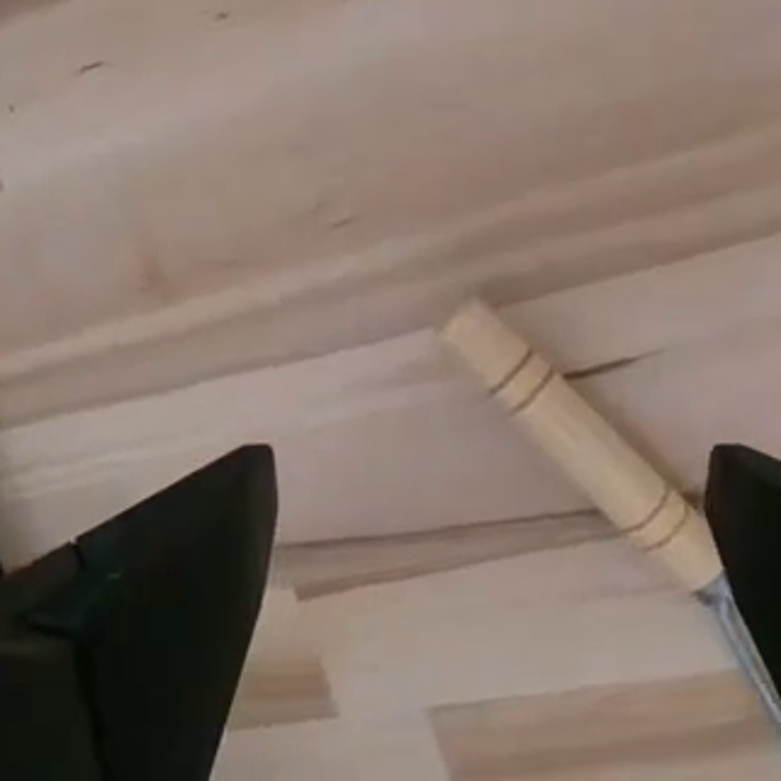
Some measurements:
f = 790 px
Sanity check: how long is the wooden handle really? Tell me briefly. Around 9.1 centimetres, longest side.
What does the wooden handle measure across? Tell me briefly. Maybe 1.5 centimetres.
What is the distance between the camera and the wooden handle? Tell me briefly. About 19.1 centimetres.
